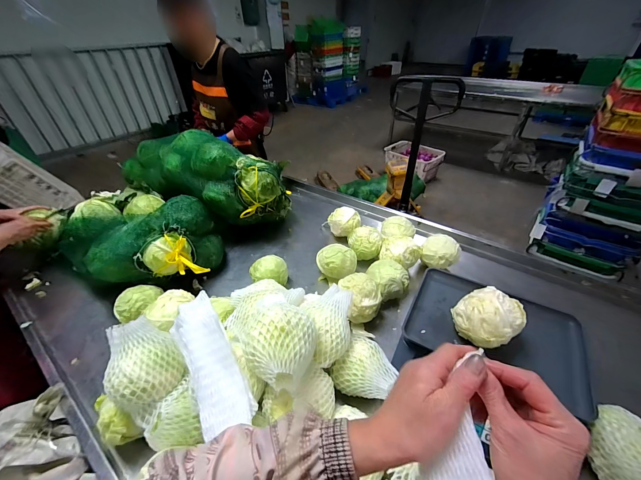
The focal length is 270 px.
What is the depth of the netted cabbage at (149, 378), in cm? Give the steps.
Endpoints: (106, 330), (175, 388)
Real size ≈ 16.7 cm
Apparent size = √((175 − 106)² + (388 − 330)²) = 90 px
Distance = focal length × real size ÷ apparent size = 270 × 16.7 ÷ 90 = 50.1 cm
